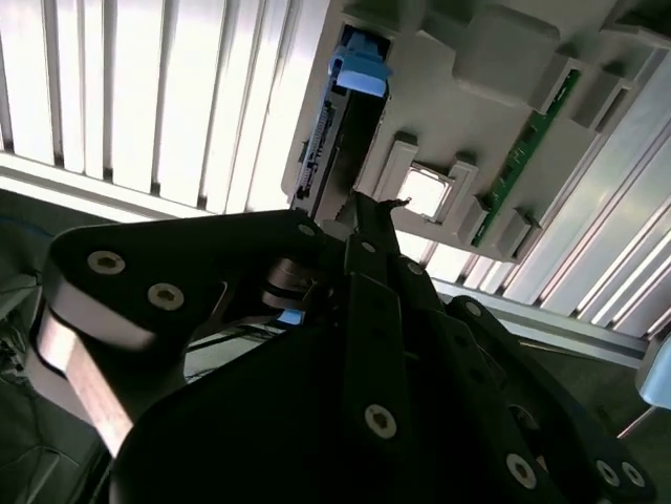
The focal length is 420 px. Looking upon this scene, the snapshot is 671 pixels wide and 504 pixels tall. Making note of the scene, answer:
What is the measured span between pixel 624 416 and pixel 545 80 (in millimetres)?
1675

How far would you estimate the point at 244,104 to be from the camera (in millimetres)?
302

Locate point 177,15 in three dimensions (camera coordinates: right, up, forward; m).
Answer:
(-0.104, 0.156, 0.273)

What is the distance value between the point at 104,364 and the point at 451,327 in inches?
2.82

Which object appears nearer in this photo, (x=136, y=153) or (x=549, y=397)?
(x=549, y=397)

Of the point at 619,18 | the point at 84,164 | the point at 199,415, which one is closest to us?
the point at 199,415

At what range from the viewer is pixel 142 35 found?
28.0cm

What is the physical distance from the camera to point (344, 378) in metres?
0.069

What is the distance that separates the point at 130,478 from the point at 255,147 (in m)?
0.291

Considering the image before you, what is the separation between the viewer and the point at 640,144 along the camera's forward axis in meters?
0.298

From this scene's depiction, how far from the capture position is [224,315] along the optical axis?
0.101 metres

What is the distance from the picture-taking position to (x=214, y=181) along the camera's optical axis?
0.337 metres

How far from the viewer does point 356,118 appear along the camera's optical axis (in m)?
0.150

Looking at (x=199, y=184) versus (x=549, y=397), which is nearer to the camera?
(x=549, y=397)

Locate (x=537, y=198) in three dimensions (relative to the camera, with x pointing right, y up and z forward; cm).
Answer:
(15.8, 3.9, 32.0)

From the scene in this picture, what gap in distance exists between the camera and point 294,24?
0.272 m

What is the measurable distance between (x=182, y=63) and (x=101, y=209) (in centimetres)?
15.1

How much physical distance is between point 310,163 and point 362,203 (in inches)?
1.04

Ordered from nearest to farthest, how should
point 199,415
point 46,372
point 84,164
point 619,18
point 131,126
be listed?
point 199,415, point 46,372, point 619,18, point 131,126, point 84,164

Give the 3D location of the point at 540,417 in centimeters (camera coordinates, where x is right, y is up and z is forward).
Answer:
(4.8, -3.9, 9.6)

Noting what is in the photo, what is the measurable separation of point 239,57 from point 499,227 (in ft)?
0.768

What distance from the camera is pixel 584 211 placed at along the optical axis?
33.0 centimetres
